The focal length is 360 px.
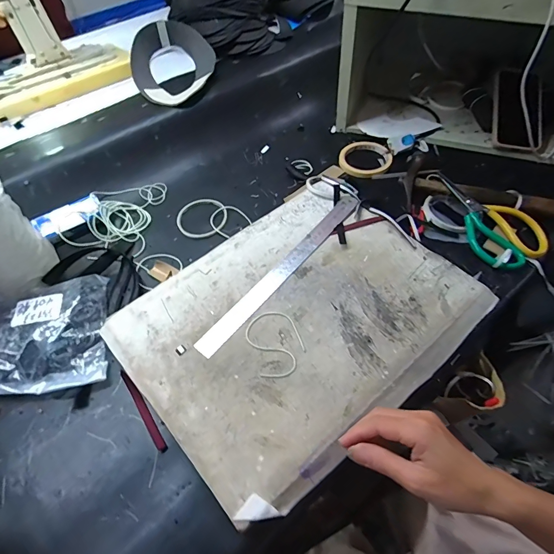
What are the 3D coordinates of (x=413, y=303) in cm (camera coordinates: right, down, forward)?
(17.1, 3.4, 45.4)

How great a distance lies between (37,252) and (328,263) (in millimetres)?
400

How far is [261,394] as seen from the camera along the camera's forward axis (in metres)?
0.402

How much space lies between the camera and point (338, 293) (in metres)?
0.474

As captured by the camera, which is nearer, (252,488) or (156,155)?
(252,488)

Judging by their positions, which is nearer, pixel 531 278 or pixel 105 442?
pixel 105 442

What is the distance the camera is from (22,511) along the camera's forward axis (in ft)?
1.226

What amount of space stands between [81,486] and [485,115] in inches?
33.10

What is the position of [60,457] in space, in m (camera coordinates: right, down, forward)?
(-0.240, 0.200, 0.401)

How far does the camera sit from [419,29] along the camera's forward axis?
0.687 meters

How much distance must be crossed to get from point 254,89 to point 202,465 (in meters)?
0.685

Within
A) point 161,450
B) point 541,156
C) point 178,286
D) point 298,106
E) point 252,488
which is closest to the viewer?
point 252,488

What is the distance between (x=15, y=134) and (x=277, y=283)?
1.910 ft

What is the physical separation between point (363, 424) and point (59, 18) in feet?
4.430

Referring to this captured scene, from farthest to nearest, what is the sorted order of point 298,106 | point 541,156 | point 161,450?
point 298,106
point 541,156
point 161,450

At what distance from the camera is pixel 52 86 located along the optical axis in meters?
0.701

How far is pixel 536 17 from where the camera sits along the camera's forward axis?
48.0 centimetres

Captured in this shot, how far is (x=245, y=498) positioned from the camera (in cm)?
34.6

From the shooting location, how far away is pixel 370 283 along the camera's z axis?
479 millimetres

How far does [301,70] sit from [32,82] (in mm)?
544

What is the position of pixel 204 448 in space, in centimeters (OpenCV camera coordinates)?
(-7.5, 17.6, 37.3)

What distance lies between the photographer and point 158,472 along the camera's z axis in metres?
0.386

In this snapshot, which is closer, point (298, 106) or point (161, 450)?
point (161, 450)
